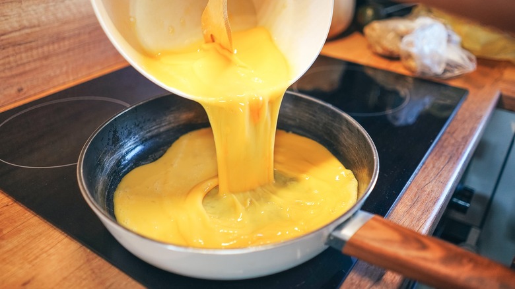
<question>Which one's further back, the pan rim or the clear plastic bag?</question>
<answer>The clear plastic bag.</answer>
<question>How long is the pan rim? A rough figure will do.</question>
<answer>Approximately 237 mm.</answer>
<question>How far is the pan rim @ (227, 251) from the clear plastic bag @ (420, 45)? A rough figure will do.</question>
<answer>Approximately 532 mm.</answer>
